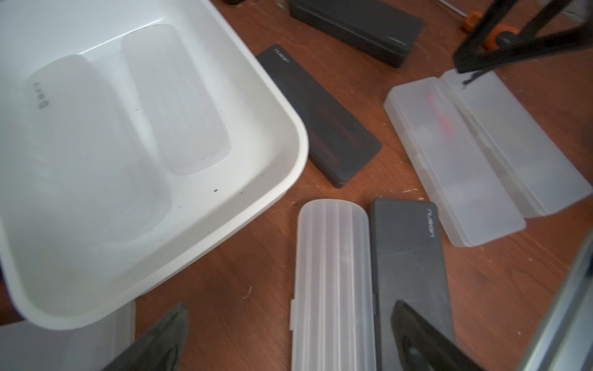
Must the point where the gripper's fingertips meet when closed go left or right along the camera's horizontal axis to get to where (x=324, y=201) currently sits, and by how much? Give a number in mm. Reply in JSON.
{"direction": "right", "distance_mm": 35}

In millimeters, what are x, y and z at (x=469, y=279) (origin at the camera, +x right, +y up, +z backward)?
(194, -90, -225)

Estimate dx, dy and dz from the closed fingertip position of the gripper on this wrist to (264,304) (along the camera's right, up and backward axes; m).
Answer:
(-0.029, -0.060, -0.121)

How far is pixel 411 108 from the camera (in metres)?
0.264

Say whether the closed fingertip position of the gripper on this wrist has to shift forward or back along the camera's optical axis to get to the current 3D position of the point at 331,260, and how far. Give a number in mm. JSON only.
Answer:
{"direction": "forward", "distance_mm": 117}

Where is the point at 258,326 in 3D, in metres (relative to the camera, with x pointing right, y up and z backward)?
(-0.034, -0.129, -0.210)

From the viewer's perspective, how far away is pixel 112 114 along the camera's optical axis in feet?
0.761

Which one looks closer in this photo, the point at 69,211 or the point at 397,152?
the point at 69,211

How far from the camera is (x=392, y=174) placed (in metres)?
0.260

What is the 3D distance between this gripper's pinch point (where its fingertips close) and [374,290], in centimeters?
13.5

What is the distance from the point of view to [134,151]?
0.728 ft

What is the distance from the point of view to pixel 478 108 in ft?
0.888

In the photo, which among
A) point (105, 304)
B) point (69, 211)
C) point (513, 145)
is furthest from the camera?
point (513, 145)

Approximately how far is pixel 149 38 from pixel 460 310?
19.60 inches

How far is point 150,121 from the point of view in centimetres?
25.5

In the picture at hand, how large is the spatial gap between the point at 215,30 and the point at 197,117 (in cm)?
9.6

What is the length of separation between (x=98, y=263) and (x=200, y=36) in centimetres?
28.7

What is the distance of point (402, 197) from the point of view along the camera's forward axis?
0.826ft

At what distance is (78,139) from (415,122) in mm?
384

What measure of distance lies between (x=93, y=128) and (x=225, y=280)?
0.213m

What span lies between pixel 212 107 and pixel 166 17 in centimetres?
16.7

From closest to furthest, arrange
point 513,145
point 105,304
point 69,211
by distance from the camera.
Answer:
point 105,304, point 69,211, point 513,145

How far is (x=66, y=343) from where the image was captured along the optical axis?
0.185m

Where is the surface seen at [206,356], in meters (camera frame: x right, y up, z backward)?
(-0.084, -0.152, -0.203)

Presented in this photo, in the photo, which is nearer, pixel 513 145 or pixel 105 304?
pixel 105 304

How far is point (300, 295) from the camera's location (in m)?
0.204

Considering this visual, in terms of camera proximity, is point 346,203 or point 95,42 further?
point 95,42
